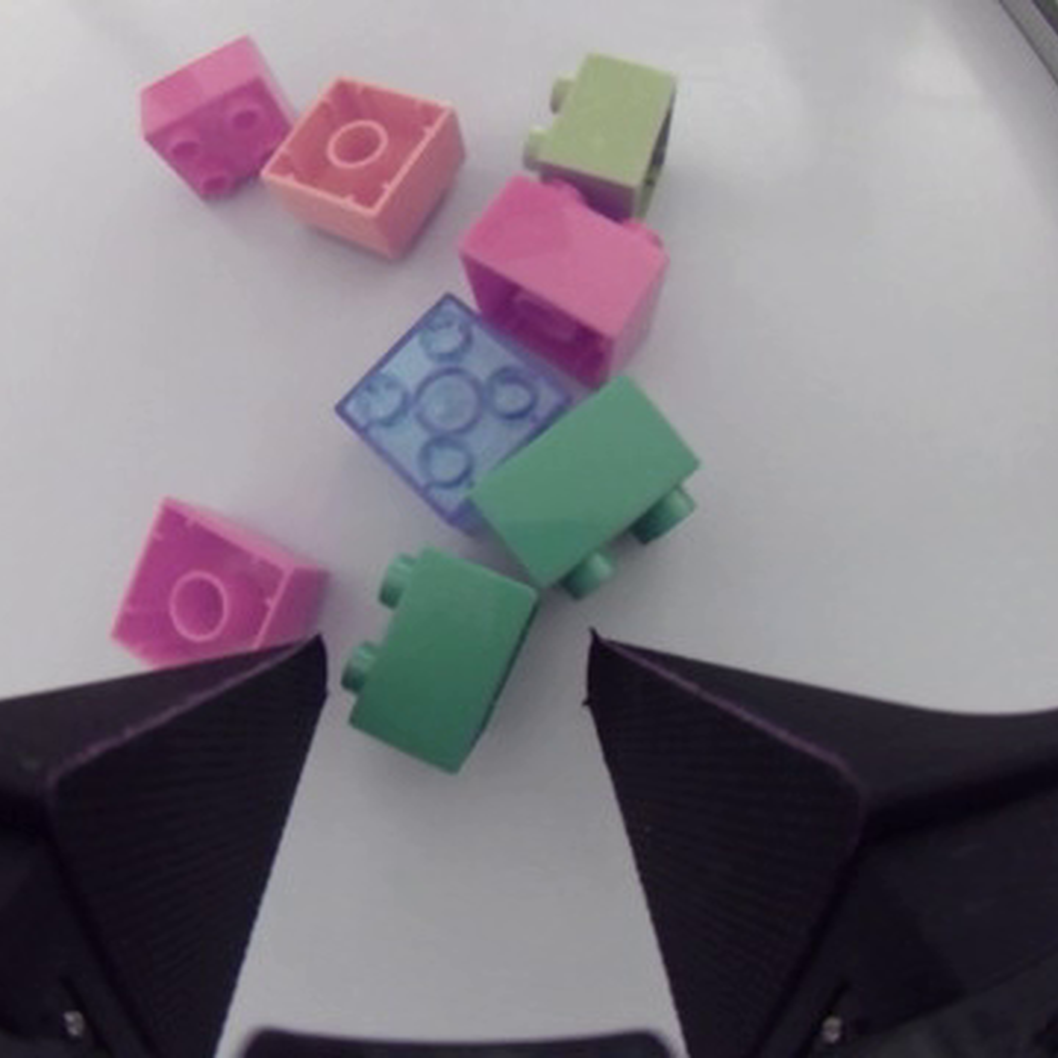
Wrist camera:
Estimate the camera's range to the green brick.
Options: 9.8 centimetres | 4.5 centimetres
9.8 centimetres
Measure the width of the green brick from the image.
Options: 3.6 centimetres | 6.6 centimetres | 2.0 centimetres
2.0 centimetres
